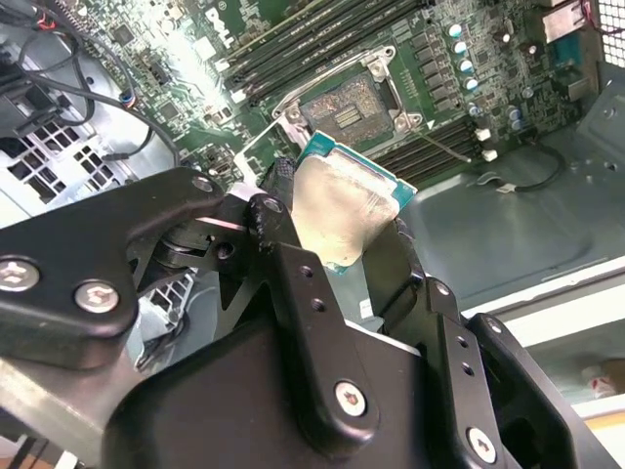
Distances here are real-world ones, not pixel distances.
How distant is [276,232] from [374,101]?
0.226 metres

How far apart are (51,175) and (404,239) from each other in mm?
272

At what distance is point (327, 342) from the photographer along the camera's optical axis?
2.78 inches

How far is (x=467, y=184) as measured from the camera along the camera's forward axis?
12.80 inches

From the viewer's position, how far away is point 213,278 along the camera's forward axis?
406 mm

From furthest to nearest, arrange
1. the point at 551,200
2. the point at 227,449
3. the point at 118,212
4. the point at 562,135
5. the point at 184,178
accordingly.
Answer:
1. the point at 562,135
2. the point at 551,200
3. the point at 184,178
4. the point at 118,212
5. the point at 227,449

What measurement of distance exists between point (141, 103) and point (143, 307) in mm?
164

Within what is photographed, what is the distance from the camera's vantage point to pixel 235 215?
111 millimetres

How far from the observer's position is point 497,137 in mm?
310

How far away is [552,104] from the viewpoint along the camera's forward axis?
0.297 m

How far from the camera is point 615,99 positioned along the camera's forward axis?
23.4 centimetres

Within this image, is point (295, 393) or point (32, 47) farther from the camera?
point (32, 47)

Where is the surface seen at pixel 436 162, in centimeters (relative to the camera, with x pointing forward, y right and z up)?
(32.5, 10.5, 5.9)

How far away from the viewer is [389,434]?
67 millimetres

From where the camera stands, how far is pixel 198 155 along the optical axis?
1.074 ft

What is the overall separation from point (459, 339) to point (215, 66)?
0.870 feet

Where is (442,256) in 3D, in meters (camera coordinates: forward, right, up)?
(0.276, 0.094, -0.017)

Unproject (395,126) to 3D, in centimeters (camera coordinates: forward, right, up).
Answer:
(30.4, 6.6, 8.3)

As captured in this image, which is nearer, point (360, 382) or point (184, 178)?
point (360, 382)

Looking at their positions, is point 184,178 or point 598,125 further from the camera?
point 598,125

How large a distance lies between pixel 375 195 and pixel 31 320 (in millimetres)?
113

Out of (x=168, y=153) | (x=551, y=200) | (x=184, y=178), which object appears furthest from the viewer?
(x=168, y=153)

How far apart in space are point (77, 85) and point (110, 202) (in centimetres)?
27.2
